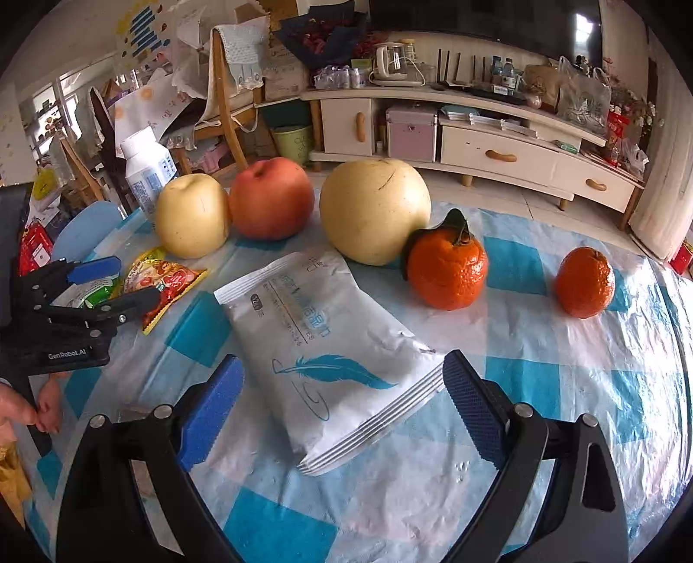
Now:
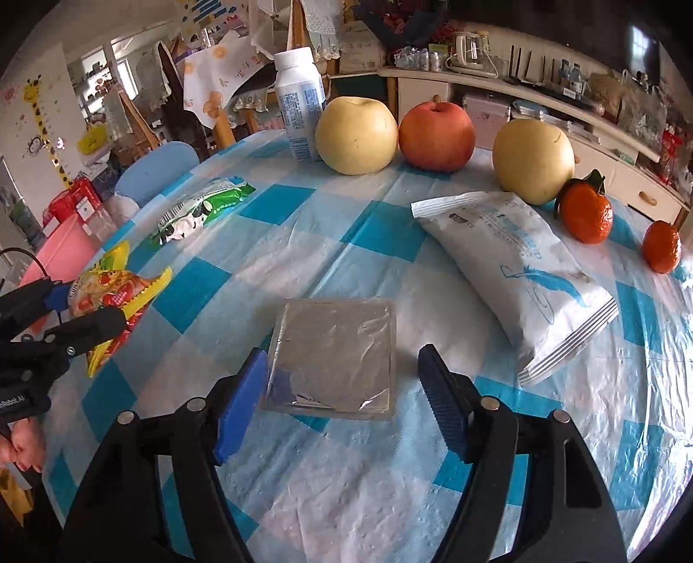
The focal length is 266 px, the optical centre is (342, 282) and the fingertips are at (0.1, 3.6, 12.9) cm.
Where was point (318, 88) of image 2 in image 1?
[159, 171]
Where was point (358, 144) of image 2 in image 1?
[180, 235]
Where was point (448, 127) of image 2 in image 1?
[265, 194]
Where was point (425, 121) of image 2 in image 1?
[245, 191]
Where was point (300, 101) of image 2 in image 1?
[146, 187]
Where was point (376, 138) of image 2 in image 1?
[197, 223]
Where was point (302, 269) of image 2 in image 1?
[137, 373]
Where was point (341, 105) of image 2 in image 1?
[166, 194]
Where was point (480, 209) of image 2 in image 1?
[277, 287]
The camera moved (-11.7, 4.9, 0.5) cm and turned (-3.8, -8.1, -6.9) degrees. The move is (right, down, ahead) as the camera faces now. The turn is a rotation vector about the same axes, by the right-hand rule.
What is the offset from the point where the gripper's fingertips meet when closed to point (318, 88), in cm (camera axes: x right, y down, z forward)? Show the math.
In image 1: (159, 171)
Lens distortion: too large to triangulate
Depth ≈ 21.5 cm
Right of the camera ≈ -2.4 cm
Down from the camera ≈ -19.6 cm
From the fingertips = (right, down, depth) - fingertips = (-2.4, -19.6, 21.5) - (0.1, 3.6, 12.9) = (-2.5, -23.2, 8.6) cm
If I closed now, would that point be between the fingertips? no
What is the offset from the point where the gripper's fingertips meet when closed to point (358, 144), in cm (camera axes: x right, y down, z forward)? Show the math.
In image 1: (180, 235)
Lens distortion: too large to triangulate
Depth ≈ 20.5 cm
Right of the camera ≈ 1.4 cm
Down from the camera ≈ -11.8 cm
From the fingertips = (right, down, depth) - fingertips = (1.4, -11.8, 20.5) - (0.1, 3.6, 12.9) = (1.3, -15.4, 7.6) cm
If I closed now, would that point be between the fingertips? no
